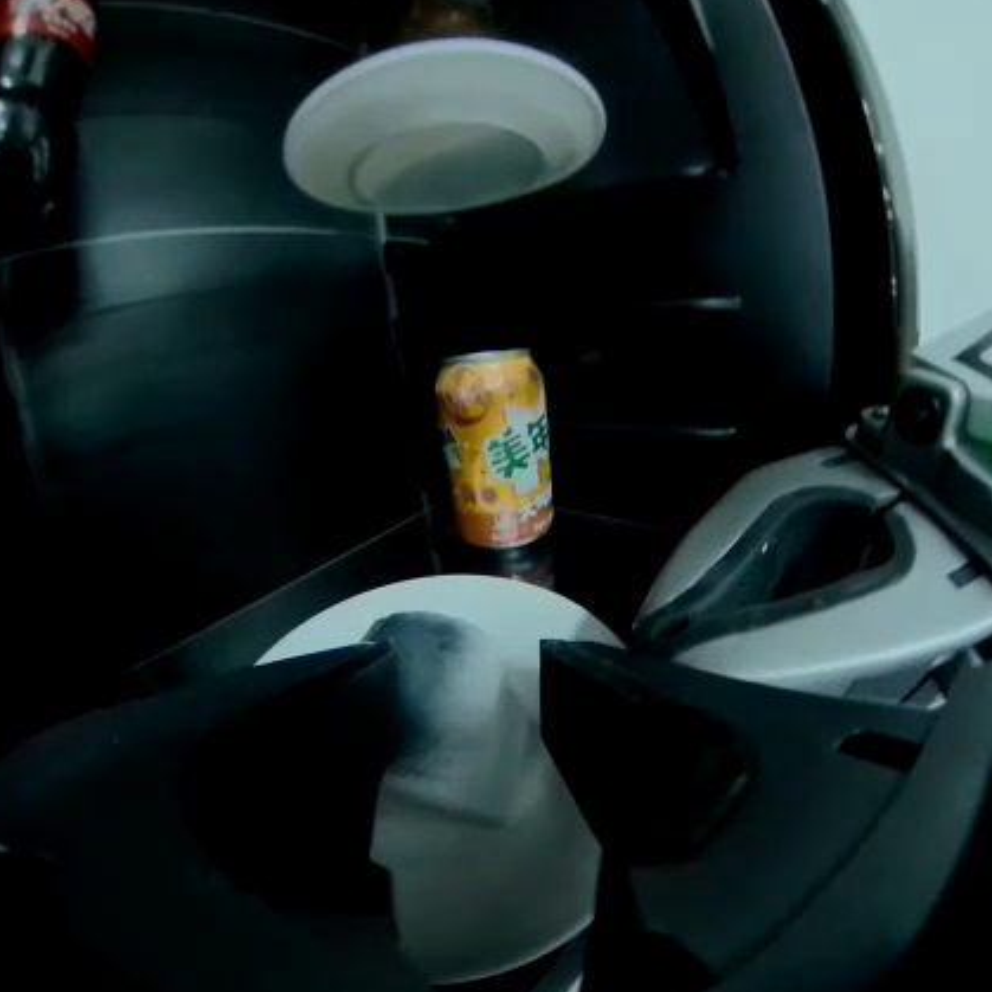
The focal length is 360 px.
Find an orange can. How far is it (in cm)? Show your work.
Location: (496, 448)
Endpoints: (486, 354), (507, 549)
Apparent size = √((507 - 486)² + (549 - 354)²) = 196 px
Actual size ≈ 11.4 cm
Depth = focal length · actual size / apparent size = 360 · 11.4 / 196 = 20.9 cm
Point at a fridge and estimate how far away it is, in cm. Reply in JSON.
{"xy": [176, 249], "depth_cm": 16.1}
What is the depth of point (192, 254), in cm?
17.0
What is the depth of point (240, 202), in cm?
18.0
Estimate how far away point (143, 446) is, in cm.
17.0
